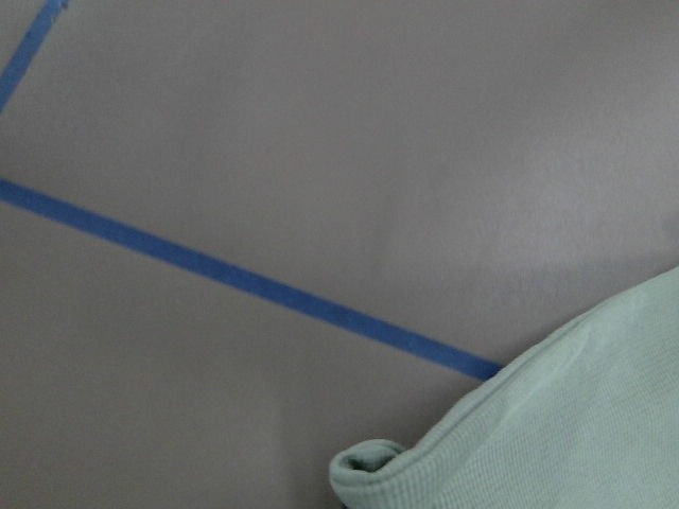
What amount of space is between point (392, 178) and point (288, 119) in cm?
6.2

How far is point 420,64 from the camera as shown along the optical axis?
0.885 feet

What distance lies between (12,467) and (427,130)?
0.801ft

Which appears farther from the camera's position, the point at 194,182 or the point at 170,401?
the point at 194,182

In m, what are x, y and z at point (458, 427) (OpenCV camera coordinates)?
(0.053, 0.076, 0.219)

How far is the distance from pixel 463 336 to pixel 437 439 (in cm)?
4.8

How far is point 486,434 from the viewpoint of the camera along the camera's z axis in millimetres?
219

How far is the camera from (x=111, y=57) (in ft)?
0.828

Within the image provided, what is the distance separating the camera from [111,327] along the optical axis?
22.0 cm

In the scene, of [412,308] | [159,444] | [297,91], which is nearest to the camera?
[159,444]

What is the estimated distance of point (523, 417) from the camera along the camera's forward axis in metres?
0.223

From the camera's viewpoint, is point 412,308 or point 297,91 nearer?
point 412,308

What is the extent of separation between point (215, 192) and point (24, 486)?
0.148m

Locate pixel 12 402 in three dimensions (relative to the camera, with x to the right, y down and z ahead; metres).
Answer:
(-0.139, 0.062, 0.208)

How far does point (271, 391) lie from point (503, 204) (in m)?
0.148

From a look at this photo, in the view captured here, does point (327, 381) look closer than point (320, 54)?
Yes

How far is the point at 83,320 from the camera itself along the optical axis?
0.219m

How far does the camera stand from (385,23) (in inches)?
10.79

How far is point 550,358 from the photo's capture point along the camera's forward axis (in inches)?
9.14

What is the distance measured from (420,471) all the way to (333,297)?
3.34 inches

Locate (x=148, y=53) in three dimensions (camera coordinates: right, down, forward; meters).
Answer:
(-0.099, -0.106, 0.255)

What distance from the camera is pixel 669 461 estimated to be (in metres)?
0.228

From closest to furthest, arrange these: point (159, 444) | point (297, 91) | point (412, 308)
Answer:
point (159, 444) < point (412, 308) < point (297, 91)
